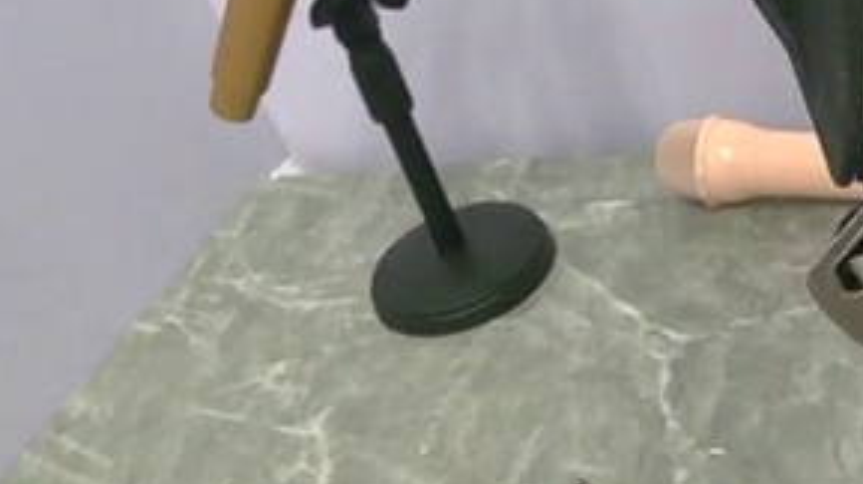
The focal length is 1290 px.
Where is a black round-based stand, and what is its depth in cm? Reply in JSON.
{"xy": [443, 294], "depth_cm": 72.2}
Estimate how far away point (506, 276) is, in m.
0.715
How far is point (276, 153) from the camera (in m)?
0.949
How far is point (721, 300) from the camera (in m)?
0.665
